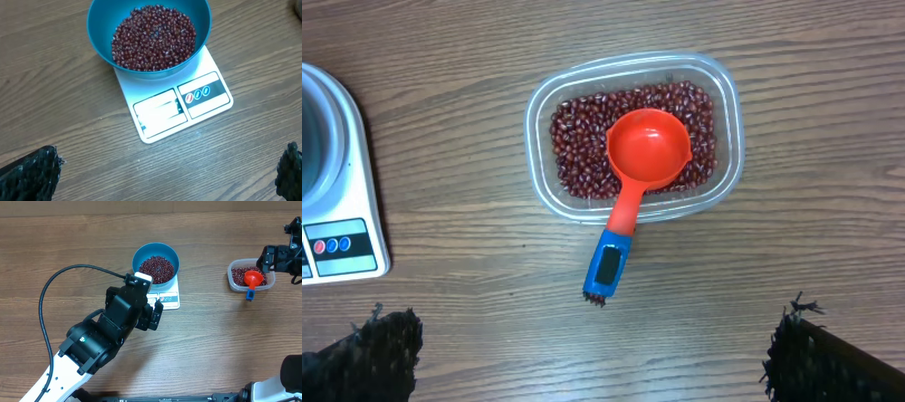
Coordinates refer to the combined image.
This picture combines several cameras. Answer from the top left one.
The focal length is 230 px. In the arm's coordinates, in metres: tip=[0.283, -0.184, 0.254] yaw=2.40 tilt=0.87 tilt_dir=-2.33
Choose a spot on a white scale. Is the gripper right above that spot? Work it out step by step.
White scale: pixel (157, 109)
Where the gripper would land: (168, 175)
Offset right in the image ≈ -0.018 m
Offset up in the image ≈ 0.091 m
Image right, in the arm's axes = (cos(yaw), sin(yaw)) = (cos(2.40), sin(2.40)) = (-0.737, 0.675)
Image up, in the arm's axes = (-sin(yaw), cos(yaw)) = (-0.675, -0.737)
Move = offset right · image right + offset up · image up = -0.018 · (-0.737, 0.675) + 0.091 · (-0.675, -0.737) = (-0.048, -0.079) m
Goal = tip + move = (0.283, -0.184) + (-0.048, -0.079) = (0.235, -0.263) m
Distance to move = √((-0.048)² + (-0.079)²) = 0.092 m
Lined up (within 0.02 m)? 0.092 ≥ 0.02, so no
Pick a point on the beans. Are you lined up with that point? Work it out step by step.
Beans: pixel (153, 35)
Where the gripper would land: (168, 175)
Offset right in the image ≈ -0.028 m
Offset up in the image ≈ 0.201 m
Image right, in the arm's axes = (cos(yaw), sin(yaw)) = (cos(2.40), sin(2.40)) = (-0.737, 0.675)
Image up, in the arm's axes = (-sin(yaw), cos(yaw)) = (-0.675, -0.737)
Move = offset right · image right + offset up · image up = -0.028 · (-0.737, 0.675) + 0.201 · (-0.675, -0.737) = (-0.115, -0.167) m
Goal = tip + move = (0.283, -0.184) + (-0.115, -0.167) = (0.168, -0.351) m
Distance to move = √((-0.115)² + (-0.167)²) = 0.203 m
Lined up (within 0.02 m)? 0.203 ≥ 0.02, so no
